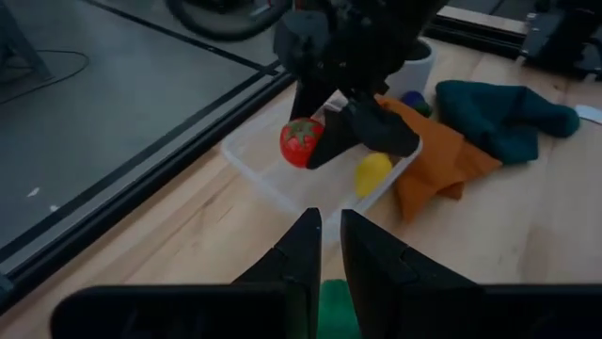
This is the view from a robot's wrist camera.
| the orange cloth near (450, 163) or the red toy tomato closer to end-of-arm tool | The red toy tomato |
